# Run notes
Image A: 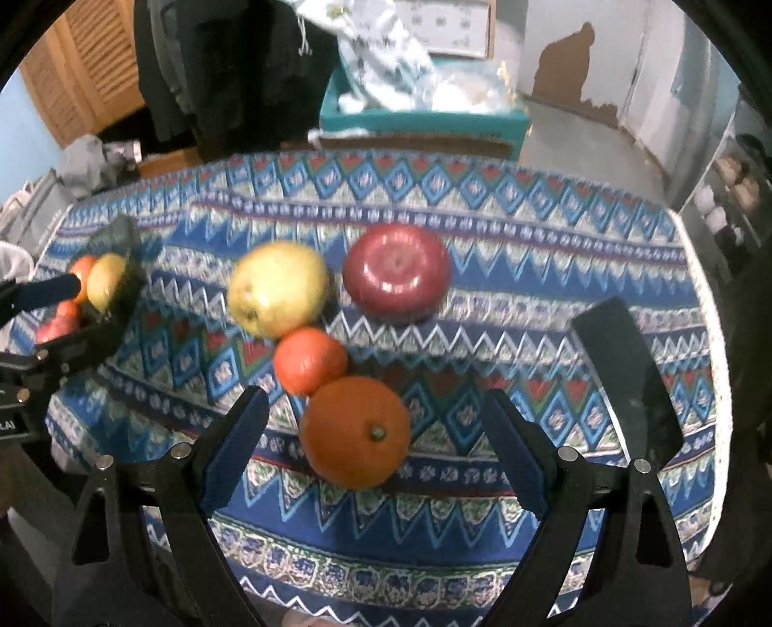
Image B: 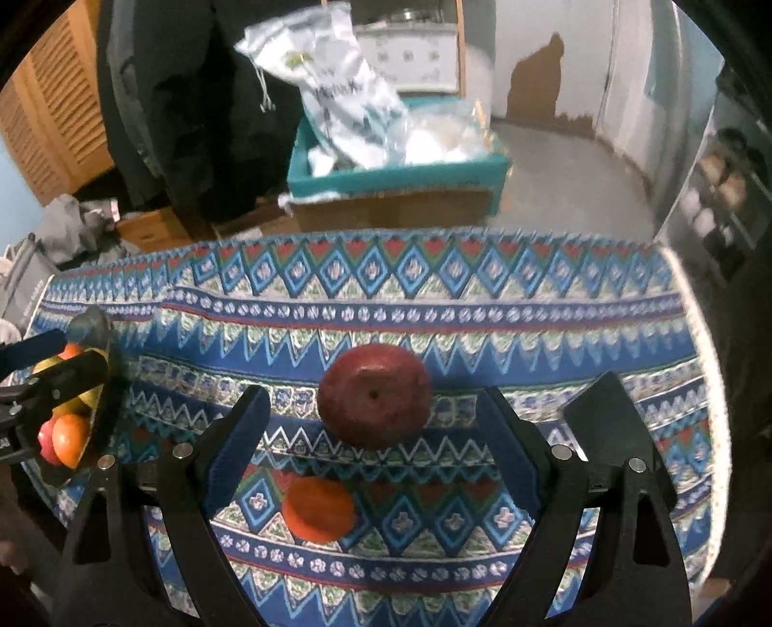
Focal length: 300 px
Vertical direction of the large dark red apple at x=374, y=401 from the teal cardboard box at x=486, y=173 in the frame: down
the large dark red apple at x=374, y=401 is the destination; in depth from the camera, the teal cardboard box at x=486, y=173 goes closer
